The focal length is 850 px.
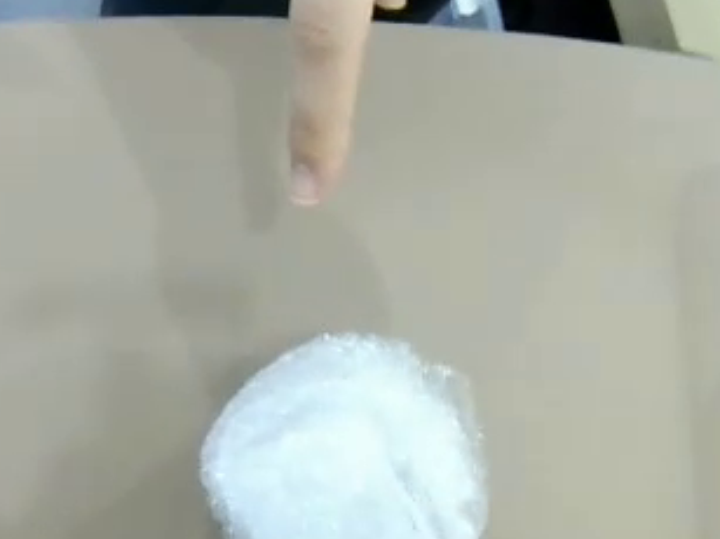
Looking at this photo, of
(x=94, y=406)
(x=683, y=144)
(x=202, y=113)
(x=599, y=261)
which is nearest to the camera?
(x=94, y=406)

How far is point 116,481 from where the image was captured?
11.87 inches

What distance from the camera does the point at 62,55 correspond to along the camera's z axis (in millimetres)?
328

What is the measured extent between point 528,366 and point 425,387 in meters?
0.115

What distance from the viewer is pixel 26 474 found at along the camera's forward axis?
292 mm

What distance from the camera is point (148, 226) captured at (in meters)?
0.325

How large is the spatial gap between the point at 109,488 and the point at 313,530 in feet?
0.322

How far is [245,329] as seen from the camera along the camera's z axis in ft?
1.077

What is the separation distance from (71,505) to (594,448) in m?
0.225

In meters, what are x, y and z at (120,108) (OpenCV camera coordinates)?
(-0.094, -0.066, 0.331)

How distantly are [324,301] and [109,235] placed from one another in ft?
0.292

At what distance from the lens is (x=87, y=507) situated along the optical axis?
0.296 metres

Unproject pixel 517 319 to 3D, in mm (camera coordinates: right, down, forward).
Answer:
(68, 21, 366)

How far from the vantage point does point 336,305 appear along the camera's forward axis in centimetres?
34.2

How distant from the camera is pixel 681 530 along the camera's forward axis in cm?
37.4

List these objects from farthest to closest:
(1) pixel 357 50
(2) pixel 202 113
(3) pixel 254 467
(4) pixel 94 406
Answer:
(2) pixel 202 113, (4) pixel 94 406, (3) pixel 254 467, (1) pixel 357 50

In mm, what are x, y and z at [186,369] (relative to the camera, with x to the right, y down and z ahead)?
(-66, 37, 318)

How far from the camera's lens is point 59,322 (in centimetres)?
30.7

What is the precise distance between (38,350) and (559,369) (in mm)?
219

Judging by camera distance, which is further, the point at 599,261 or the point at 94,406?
the point at 599,261

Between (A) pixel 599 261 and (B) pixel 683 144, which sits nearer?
(A) pixel 599 261

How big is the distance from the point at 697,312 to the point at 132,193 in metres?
0.270

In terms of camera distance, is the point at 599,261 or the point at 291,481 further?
the point at 599,261
